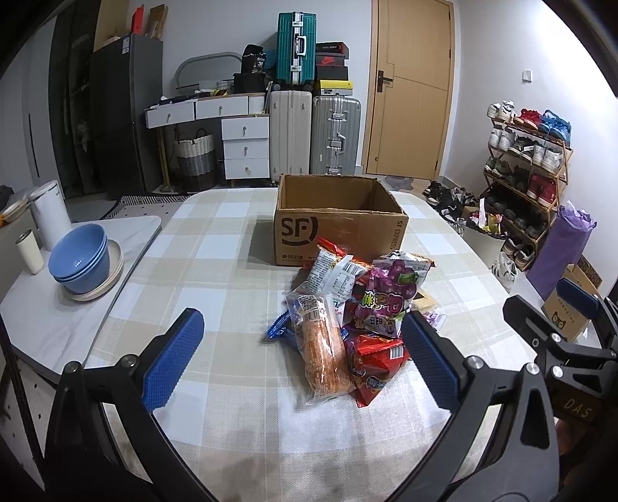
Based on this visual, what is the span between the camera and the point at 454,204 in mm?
1788

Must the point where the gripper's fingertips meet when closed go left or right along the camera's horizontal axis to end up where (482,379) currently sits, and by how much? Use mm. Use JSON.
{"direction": "right", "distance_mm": 54}

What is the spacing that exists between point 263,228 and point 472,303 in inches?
16.38

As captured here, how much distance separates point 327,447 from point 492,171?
2151 millimetres

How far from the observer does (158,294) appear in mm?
307

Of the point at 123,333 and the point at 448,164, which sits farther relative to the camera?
the point at 448,164

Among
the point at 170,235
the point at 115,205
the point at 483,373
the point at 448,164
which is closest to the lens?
the point at 483,373

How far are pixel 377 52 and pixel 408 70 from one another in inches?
16.13

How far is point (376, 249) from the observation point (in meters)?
0.370

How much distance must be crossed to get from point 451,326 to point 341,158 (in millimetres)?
1892

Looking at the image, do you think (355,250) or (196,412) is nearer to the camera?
(196,412)

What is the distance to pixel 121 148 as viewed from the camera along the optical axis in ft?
4.544

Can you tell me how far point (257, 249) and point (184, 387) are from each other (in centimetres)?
26.6

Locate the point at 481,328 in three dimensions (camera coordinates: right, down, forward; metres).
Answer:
(0.263, 0.126, 0.270)

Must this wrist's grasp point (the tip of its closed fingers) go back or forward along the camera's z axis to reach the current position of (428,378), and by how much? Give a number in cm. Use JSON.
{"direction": "back", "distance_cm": 5.9}

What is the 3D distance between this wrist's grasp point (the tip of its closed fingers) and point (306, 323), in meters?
0.123

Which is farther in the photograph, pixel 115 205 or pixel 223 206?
pixel 115 205

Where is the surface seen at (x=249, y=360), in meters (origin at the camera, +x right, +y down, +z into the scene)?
(-0.064, 0.129, 0.240)

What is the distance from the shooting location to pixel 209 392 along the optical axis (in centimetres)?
20.0

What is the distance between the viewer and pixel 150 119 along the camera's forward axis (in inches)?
56.66

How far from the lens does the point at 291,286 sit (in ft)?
1.126

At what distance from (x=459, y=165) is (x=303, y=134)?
201.5cm

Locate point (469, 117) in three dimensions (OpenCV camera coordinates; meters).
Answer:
(1.936, -1.527, 2.011)

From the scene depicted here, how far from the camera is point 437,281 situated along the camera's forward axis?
1.178 feet

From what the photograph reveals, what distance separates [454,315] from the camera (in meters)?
0.296

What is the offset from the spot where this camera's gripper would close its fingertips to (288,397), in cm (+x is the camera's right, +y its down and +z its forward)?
(-1.8, 12.0, 7.6)

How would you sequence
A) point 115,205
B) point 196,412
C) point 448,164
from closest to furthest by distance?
point 196,412, point 115,205, point 448,164
